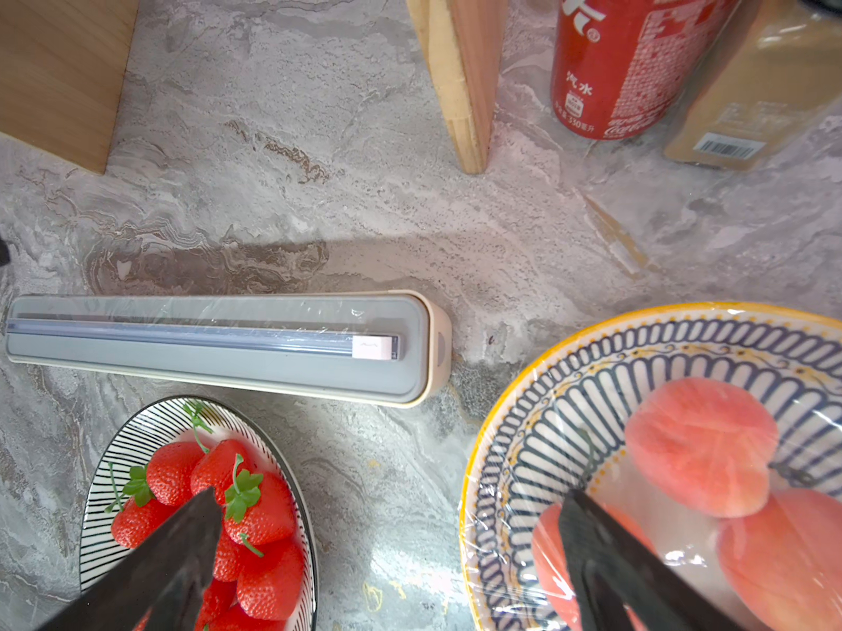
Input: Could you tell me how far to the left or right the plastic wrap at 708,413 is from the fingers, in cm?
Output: 12.3 cm to the right or so.
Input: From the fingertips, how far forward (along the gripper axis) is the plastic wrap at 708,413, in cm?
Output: 4.3 cm along the approach axis.
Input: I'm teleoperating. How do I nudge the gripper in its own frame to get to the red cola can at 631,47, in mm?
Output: It's 96 mm to the right, 112 mm up and 105 mm forward in the gripper's frame.
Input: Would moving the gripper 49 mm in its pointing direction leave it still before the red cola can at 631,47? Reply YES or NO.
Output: YES
